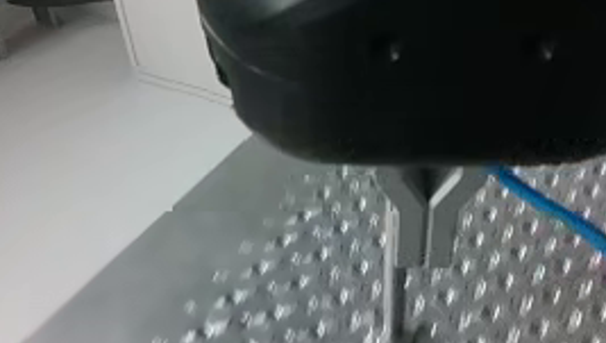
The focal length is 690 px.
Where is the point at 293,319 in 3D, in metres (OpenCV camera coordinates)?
(-0.004, 0.061, 0.282)

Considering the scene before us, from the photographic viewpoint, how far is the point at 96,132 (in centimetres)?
163.8

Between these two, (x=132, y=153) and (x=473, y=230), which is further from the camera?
(x=132, y=153)

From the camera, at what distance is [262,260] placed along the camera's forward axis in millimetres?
311

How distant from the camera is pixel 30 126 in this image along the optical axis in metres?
1.677

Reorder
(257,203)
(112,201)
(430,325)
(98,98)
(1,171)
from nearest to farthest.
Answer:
(430,325)
(257,203)
(112,201)
(1,171)
(98,98)

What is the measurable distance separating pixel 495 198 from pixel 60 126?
4.882 feet

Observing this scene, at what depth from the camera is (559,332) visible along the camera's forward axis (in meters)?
0.266

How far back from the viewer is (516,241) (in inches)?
12.22

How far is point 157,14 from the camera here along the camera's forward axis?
1649mm

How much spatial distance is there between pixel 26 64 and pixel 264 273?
5.831 ft

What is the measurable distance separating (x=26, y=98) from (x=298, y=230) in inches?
63.33

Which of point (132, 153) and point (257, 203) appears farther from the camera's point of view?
point (132, 153)

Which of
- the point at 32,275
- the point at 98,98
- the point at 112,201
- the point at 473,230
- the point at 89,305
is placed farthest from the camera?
the point at 98,98

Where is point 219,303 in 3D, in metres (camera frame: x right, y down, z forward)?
(-0.035, 0.056, 0.293)

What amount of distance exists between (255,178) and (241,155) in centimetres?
2.2

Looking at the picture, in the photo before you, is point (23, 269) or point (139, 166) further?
point (139, 166)

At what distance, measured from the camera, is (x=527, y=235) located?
314 mm

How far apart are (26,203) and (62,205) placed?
75 millimetres

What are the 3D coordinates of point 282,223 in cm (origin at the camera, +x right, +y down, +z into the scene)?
(-1.0, 2.5, 33.1)

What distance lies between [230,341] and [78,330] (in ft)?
0.204

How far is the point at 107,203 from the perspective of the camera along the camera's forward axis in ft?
4.738

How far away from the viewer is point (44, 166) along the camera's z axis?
155.3 centimetres
